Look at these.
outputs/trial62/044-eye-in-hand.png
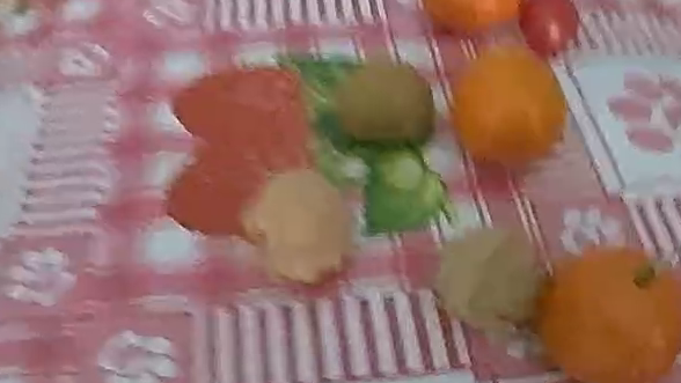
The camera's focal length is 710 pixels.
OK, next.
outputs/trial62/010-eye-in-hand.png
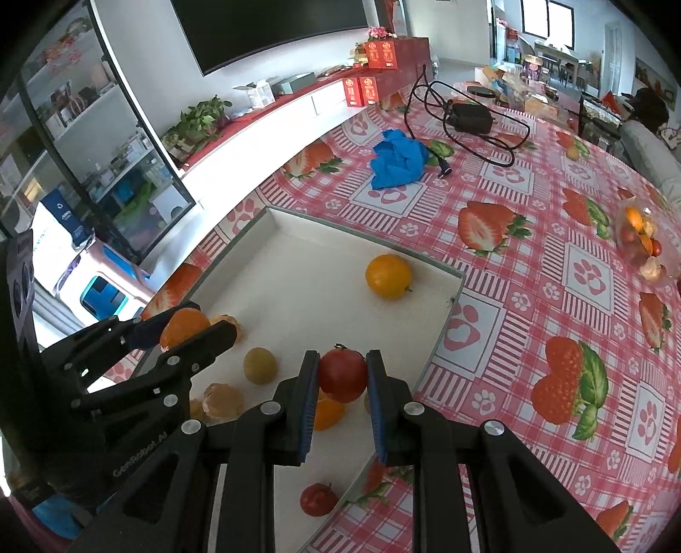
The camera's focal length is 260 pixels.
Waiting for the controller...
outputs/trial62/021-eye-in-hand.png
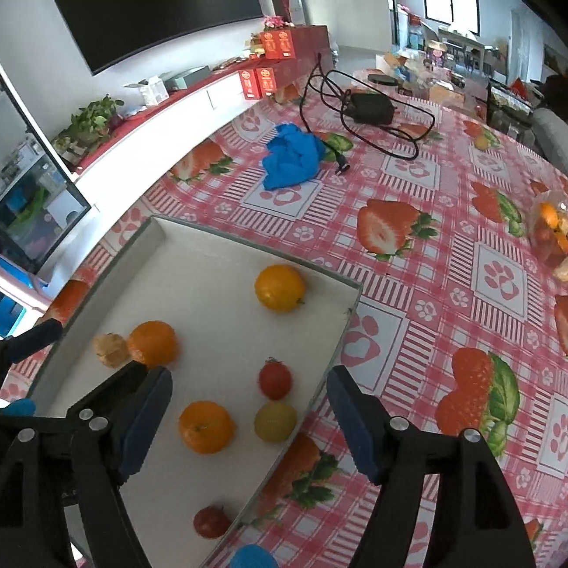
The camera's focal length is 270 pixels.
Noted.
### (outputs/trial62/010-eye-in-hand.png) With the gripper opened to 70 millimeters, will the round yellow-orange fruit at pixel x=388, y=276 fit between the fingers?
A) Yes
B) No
A) Yes

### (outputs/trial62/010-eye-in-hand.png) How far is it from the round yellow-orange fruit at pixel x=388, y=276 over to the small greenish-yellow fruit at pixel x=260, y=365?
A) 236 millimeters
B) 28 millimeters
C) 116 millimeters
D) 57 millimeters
C) 116 millimeters

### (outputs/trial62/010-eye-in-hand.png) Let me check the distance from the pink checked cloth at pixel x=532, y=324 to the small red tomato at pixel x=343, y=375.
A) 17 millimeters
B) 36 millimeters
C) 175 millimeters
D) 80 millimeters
C) 175 millimeters

